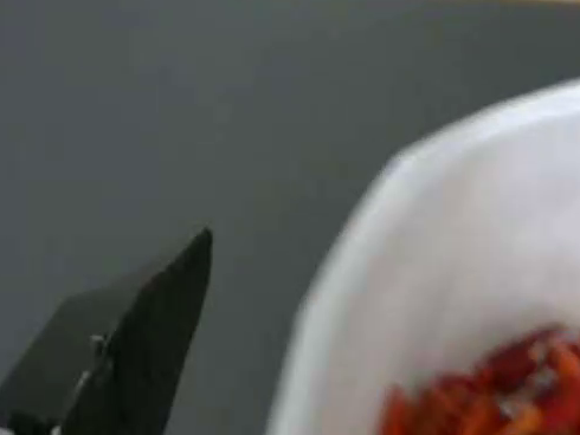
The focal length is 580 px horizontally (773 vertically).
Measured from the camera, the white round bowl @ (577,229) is 19.5 centimetres away.
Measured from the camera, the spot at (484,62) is 34.9 centimetres away.
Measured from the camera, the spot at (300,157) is 30.7 centimetres away.
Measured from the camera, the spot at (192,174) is 30.4 centimetres away.
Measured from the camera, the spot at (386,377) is 18.1 centimetres away.
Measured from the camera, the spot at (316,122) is 32.2 centimetres away.
